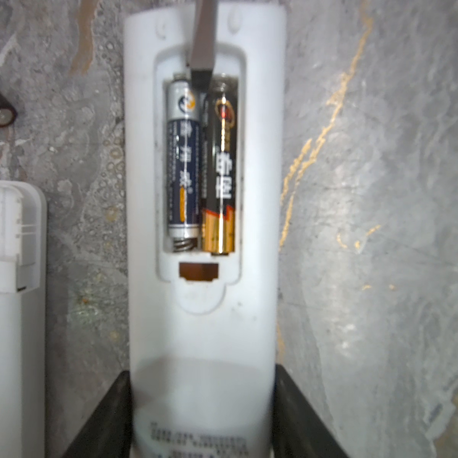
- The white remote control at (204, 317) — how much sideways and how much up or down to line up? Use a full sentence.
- To line the gripper up with the white remote control at (204, 317), it should move 0.1 inches right and 1.3 inches up.
